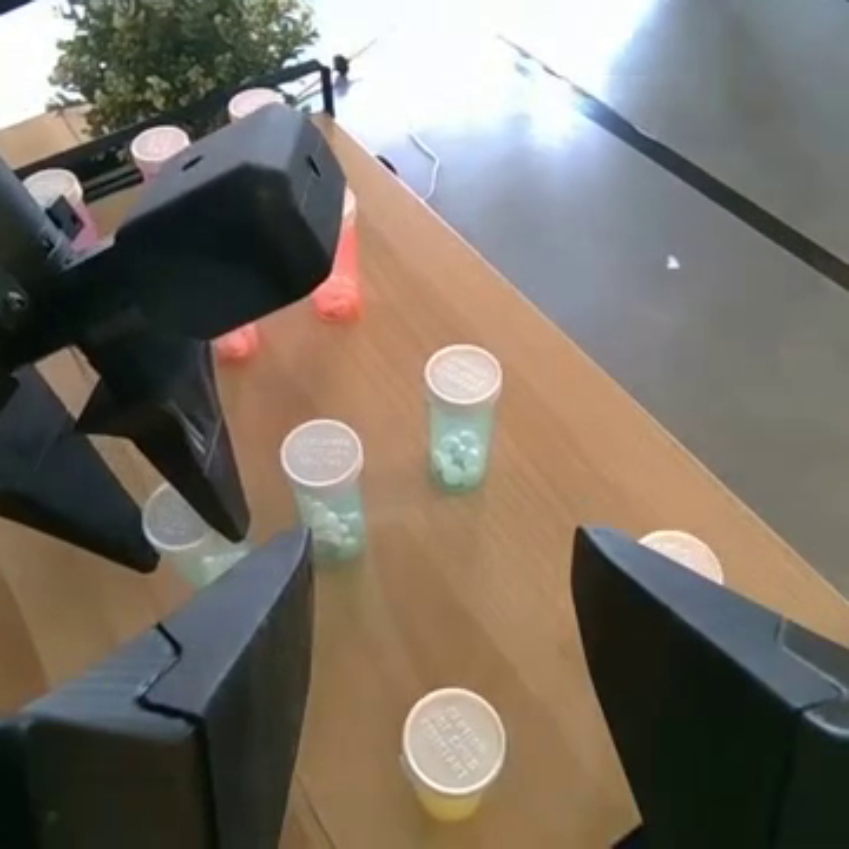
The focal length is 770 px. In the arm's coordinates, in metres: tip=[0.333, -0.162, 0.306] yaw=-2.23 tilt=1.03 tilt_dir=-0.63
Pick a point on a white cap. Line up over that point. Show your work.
White cap: pixel (324, 446)
Going straight down, the gripper lands at: (449, 760)
Error right in the image ≈ -0.036 m
Error up in the image ≈ 0.096 m
Image right, in the arm's axes = (cos(yaw), sin(yaw)) = (cos(-2.23), sin(-2.23)) = (-0.612, -0.790)
Image up, in the arm's axes = (-sin(yaw), cos(yaw)) = (0.790, -0.612)
Move = error right × image right + error up × image up = -0.036 × (-0.612, -0.790) + 0.096 × (0.790, -0.612) = (0.098, -0.030) m
Goal = tip + move = (0.333, -0.162) + (0.098, -0.030) = (0.431, -0.192) m
Distance to move = √(0.098² + (-0.030)²) = 0.102 m
Lined up before the move (within 0.02 m)? 0.102 ≥ 0.02, so no
